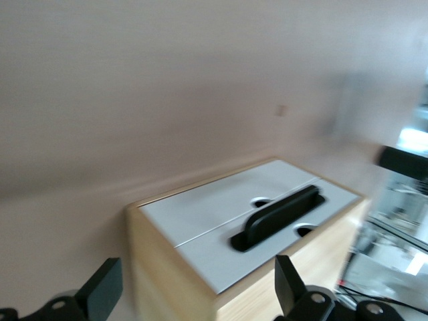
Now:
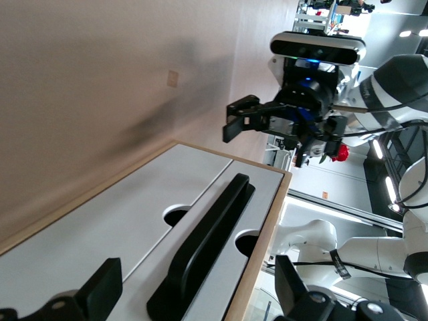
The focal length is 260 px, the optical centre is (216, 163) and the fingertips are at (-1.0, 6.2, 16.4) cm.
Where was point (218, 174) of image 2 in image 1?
[301, 184]
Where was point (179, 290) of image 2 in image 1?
[246, 236]
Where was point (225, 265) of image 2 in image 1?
[281, 237]
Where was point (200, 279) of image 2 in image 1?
[262, 237]
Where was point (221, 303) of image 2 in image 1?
[271, 252]
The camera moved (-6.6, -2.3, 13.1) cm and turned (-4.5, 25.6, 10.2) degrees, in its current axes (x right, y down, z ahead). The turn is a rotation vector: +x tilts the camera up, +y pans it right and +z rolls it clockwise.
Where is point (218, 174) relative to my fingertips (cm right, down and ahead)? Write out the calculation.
Same point in image 1: (301, 184)
Lens distortion: small
Corrected for the turn = (301, 184) rotated by (4.5, -25.6, -10.2) degrees = (183, 158)
Shift in x = 183 - 218 = -35 px
Pixels from centre = 183 - 216 = -33 px
Depth = (focal length * move right - pixels from centre * move ahead) / shift = (260 * (-6.6) - (-33) * 13.1) / (-35) = (-1716 - (-432.3)) / (-35) = -1283.7 / (-35) = 36.7 cm
Right of the camera = (x - centre x) * depth / focal length = (218 - 216) * 36.7 / 260 = 0.3 cm
Down from the camera = (y - centre y) * depth / focal length = (174 - 163) * 36.7 / 260 = 1.6 cm
From the fingertips = (right, down, depth) - fingertips = (0.3, 1.6, 36.7) - (-1.0, 6.2, 16.4) = (1.3, -4.6, 20.3) cm
Between the fingers? no
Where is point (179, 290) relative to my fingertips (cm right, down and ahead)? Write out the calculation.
Same point in image 1: (246, 236)
Lens distortion: small
Corrected for the turn = (246, 236) rotated by (4.5, -25.6, -10.2) degrees = (139, 221)
Shift in y = 221 - 290 = -69 px
Pixels from centre = 221 - 163 = 58 px
Depth = (focal length * move down - pixels from centre * move ahead) / shift = (260 * (-2.3) - 58 * 13.1) / (-69) = (-598 - 759.8) / (-69) = -1357.8 / (-69) = 19.7 cm
Right of the camera = (x - centre x) * depth / focal length = (179 - 216) * 19.7 / 260 = -2.8 cm
Down from the camera = (y - centre y) * depth / focal length = (290 - 163) * 19.7 / 260 = 9.6 cm
From the fingertips = (right, down, depth) - fingertips = (-2.8, 9.6, 19.7) - (-1.0, 6.2, 16.4) = (-1.8, 3.4, 3.3) cm
Between the fingers? no
